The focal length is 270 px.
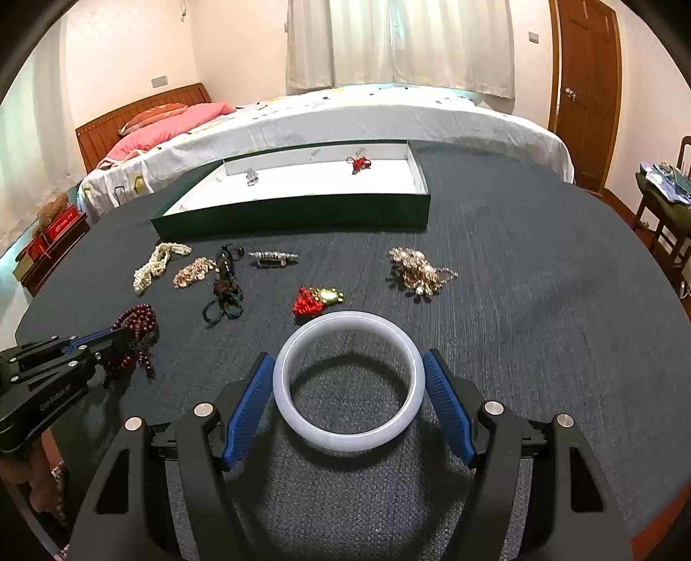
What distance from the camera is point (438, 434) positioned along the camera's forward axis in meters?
0.11

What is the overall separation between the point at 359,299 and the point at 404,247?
69 millimetres

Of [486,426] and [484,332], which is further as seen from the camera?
[484,332]

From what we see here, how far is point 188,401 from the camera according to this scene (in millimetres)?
134

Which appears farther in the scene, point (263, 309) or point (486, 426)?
point (263, 309)

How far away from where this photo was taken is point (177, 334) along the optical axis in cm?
17.3

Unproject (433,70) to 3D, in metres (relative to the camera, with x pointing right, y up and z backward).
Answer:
(0.576, 1.485, -1.272)

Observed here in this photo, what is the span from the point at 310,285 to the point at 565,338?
195mm

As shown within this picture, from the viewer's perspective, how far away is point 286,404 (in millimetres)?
104

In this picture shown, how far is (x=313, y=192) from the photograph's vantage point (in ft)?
1.03

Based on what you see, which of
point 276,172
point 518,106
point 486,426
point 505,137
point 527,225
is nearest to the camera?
point 486,426

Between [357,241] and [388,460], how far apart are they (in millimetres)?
178

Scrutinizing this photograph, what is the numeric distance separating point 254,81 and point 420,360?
7.889ft

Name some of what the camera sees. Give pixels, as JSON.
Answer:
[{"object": "white bangle", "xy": [349, 380]}]

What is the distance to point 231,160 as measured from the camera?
0.40 meters

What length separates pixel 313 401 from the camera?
0.13 meters

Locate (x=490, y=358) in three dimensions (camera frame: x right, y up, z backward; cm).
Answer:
(8.6, -4.2, -14.0)

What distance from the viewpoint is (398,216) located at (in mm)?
236
